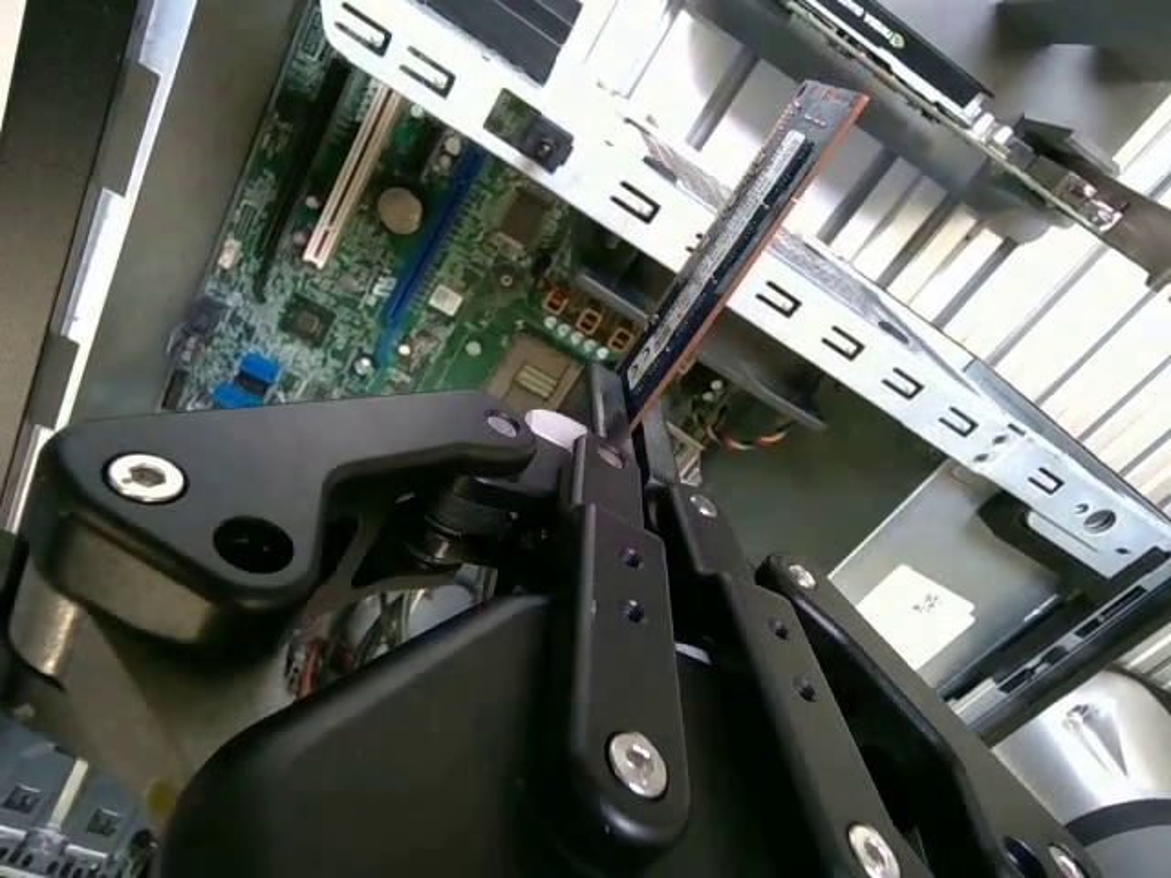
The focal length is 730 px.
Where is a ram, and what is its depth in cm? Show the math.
Position in the image: (751, 220)
Edges: (622, 395), (838, 86)
Size in pixels = √((838 − 622)² + (395 − 86)²) = 377 px
Actual size ≈ 6.7 cm
Depth = focal length × actual size ÷ size in pixels = 730 × 6.7 ÷ 377 = 13.0 cm
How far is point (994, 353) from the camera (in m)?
0.368
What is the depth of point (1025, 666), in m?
0.259
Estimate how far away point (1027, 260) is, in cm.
34.5
